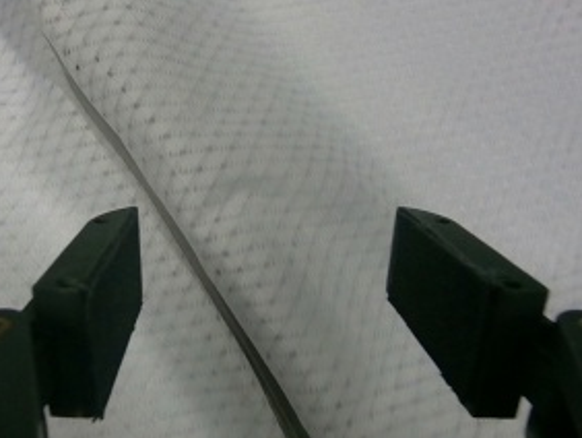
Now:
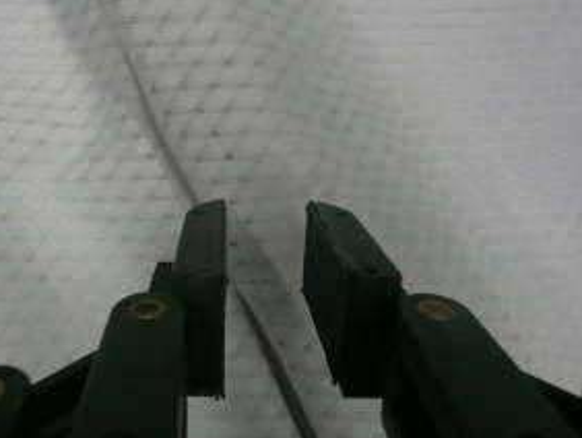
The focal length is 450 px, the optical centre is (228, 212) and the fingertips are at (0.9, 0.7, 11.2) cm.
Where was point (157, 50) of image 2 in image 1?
[65, 23]
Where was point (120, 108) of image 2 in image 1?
[58, 90]
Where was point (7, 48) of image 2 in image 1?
out of view
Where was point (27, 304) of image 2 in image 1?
[3, 258]
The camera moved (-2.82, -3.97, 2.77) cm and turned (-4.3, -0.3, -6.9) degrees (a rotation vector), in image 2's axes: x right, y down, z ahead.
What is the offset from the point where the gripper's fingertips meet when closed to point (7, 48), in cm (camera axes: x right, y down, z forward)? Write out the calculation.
In image 1: out of view, so can't triangulate
Depth by eye ≈ 14.0 cm
Right of the camera = (x - centre x) * depth / focal length = (7 - 228) * 14.0 / 450 = -6.9 cm
Down from the camera = (y - centre y) * depth / focal length = (48 - 212) * 14.0 / 450 = -5.1 cm
From the fingertips = (right, down, depth) - fingertips = (-6.9, -5.1, 14.0) - (0.9, 0.7, 11.2) = (-7.8, -5.8, 2.8) cm
Between the fingers? no
